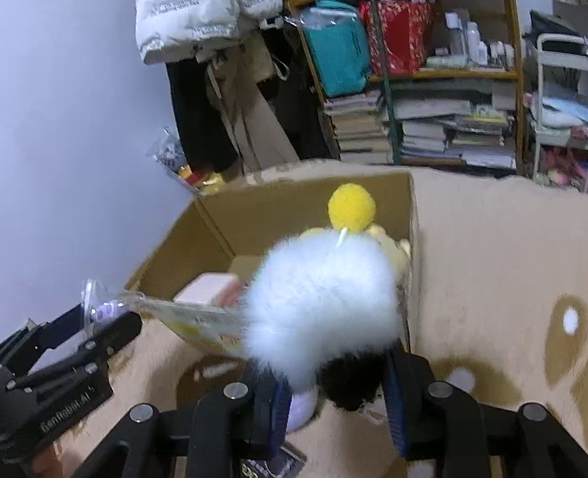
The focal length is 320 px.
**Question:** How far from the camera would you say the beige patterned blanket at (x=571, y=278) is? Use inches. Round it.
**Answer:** About 9 in.

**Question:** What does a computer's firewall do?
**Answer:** It filters network traffic.

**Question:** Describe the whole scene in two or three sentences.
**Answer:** An open box with a few things inside sits on a beige blanket with brown and white patches, and a fluffy white item is in front of it near black gripper parts. Behind it, clothes hang by a pale wall, next to shelves stacked with papers, bottles and bags. A white rack stands at the right edge.

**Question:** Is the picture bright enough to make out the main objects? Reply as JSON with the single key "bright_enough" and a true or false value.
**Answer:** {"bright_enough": true}

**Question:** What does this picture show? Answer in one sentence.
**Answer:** A black gripper is at a fluffy white item with a yellow ball above it, in front of an open cardboard box on a beige patterned blanket.

